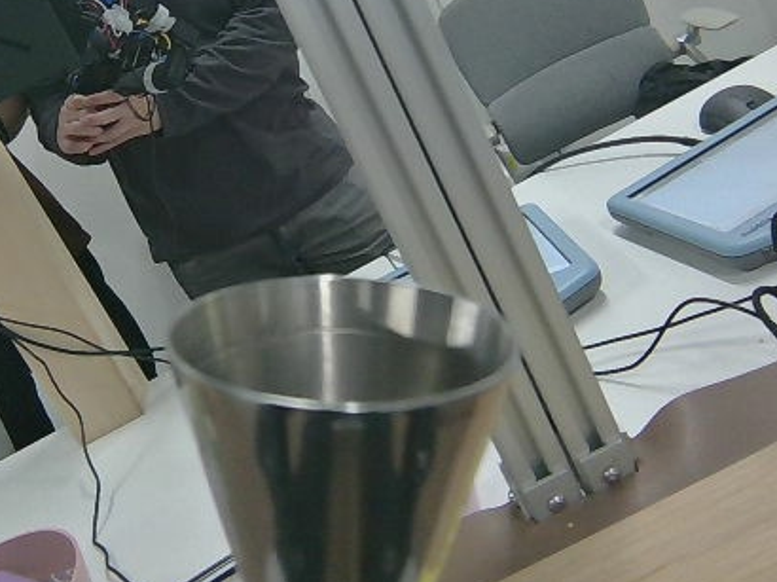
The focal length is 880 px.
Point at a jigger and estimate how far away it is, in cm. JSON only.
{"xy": [313, 435], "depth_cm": 15.0}
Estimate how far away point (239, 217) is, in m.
1.414
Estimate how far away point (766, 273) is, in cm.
75.1
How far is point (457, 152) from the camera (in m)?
0.430
